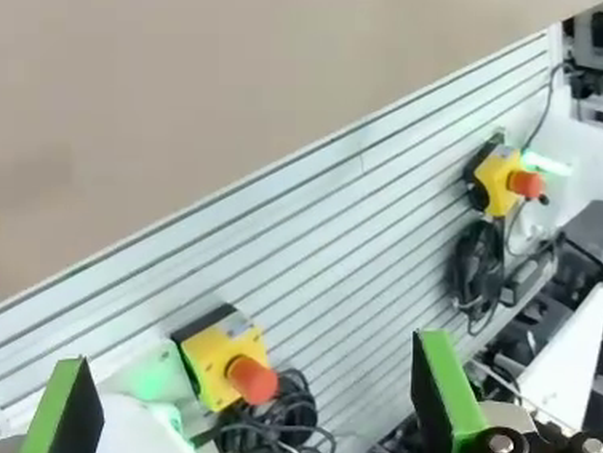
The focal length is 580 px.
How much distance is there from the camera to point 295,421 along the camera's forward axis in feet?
2.36

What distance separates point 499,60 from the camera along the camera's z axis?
0.82 meters

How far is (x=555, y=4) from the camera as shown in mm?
631

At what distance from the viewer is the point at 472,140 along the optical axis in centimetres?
82.5

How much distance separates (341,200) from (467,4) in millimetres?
270

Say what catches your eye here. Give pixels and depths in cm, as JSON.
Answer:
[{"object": "ribbed panel", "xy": [341, 268], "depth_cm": 72.0}]

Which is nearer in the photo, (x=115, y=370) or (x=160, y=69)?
(x=160, y=69)

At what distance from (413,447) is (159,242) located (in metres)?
0.64

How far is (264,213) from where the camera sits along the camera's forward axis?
0.61 meters

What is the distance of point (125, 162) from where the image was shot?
1.103 feet

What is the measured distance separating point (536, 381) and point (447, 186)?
489 millimetres

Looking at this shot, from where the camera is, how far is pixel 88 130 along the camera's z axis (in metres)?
0.31

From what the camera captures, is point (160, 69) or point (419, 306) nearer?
point (160, 69)

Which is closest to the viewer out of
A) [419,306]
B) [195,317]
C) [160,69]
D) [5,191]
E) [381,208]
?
[5,191]

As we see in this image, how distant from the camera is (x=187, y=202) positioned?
37.5 centimetres

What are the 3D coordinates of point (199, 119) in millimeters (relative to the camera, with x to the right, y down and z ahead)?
(-65, -68, 361)

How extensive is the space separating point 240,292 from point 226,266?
0.126 ft

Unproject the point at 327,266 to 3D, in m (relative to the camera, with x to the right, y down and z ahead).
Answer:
(0.031, 0.048, 0.700)
